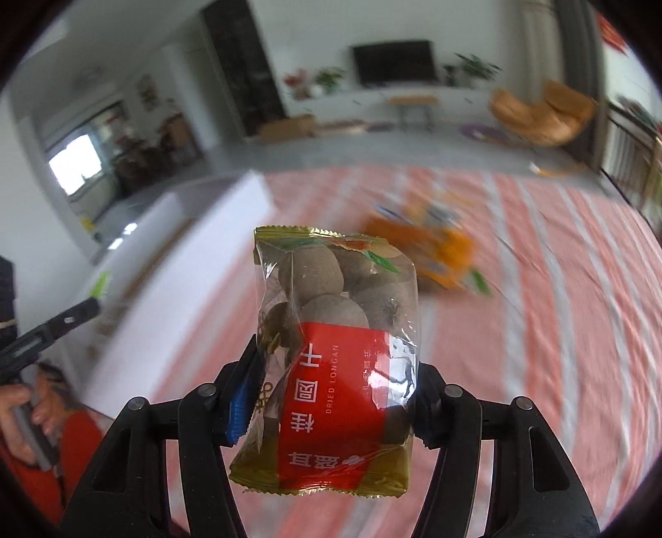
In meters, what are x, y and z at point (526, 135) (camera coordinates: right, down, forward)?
(1.298, -0.904, 1.097)

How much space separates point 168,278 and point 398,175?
47.6 cm

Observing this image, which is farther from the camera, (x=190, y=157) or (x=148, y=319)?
(x=190, y=157)

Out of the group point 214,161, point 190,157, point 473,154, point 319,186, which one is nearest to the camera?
point 319,186

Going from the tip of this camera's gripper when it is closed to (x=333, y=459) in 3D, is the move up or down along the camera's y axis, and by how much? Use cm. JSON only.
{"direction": "down", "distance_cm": 2.2}

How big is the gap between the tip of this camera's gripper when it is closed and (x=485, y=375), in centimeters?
19.1

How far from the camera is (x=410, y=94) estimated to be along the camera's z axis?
2035 millimetres

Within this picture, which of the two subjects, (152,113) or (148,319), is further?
(152,113)

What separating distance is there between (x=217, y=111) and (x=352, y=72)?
2395 mm

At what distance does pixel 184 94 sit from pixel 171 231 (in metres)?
4.21

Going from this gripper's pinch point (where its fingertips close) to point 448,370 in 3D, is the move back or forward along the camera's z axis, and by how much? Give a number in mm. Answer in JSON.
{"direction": "forward", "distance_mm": 98}

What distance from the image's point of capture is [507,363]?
209 millimetres

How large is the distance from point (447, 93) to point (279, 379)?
2816 millimetres

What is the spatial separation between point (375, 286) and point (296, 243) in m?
0.04

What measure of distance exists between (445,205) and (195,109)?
4.62 meters

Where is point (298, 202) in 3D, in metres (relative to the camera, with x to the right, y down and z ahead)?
(-0.062, -0.149, 0.520)

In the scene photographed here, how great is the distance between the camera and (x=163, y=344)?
0.31 meters

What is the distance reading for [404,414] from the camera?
74 millimetres

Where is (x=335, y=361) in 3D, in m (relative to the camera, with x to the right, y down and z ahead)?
(0.003, 0.027, 0.076)

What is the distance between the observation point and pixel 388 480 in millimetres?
64

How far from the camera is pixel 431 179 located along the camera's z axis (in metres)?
0.47

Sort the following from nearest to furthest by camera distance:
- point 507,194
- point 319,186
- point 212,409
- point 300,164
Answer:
point 212,409 < point 507,194 < point 319,186 < point 300,164

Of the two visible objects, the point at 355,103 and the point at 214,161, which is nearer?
the point at 355,103

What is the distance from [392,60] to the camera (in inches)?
76.15

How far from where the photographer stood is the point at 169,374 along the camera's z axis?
29.8cm

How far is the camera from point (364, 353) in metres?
0.08

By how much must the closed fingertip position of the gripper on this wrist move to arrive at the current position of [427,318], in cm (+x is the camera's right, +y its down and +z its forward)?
(11.3, 1.5, 14.5)
